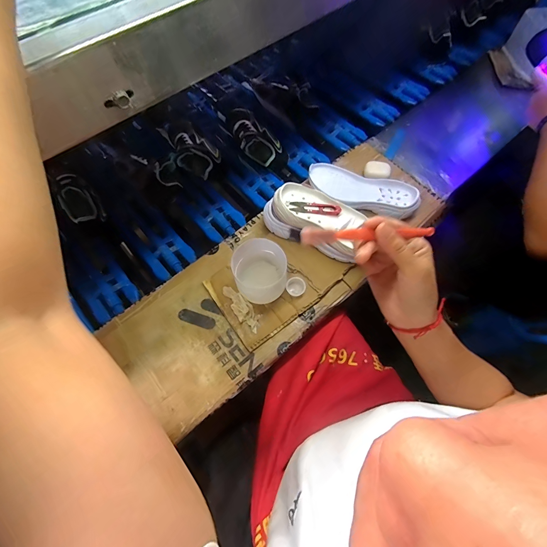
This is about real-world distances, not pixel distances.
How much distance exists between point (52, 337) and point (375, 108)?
0.952 meters

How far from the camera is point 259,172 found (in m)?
0.749

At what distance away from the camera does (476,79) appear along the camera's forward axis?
2.989 ft

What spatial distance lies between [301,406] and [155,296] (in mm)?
340

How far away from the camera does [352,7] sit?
0.956 m

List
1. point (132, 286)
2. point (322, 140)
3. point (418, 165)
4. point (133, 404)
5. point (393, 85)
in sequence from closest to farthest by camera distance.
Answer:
point (133, 404) < point (132, 286) < point (418, 165) < point (322, 140) < point (393, 85)

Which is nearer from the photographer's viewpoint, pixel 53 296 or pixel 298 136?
pixel 53 296

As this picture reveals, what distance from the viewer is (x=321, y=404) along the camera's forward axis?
525 millimetres

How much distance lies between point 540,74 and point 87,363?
2.935ft

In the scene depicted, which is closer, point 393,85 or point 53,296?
point 53,296

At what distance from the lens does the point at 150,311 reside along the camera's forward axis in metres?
0.543

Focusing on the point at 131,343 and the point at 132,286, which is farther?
the point at 132,286

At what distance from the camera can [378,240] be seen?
0.884 feet

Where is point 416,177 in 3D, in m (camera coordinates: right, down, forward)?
(0.341, -0.227, 0.690)

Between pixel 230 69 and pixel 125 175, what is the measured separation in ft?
1.852

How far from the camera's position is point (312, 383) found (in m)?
0.538

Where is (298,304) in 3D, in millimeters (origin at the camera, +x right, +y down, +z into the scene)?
(47, 58, 548)

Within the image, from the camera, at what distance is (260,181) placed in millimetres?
727

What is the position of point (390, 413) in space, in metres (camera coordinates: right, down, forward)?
(0.122, 0.147, 0.304)

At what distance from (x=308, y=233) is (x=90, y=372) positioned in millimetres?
162

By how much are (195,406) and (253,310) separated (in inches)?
7.35

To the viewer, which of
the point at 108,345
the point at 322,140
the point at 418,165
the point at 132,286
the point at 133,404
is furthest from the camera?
the point at 322,140

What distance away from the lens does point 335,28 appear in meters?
1.011
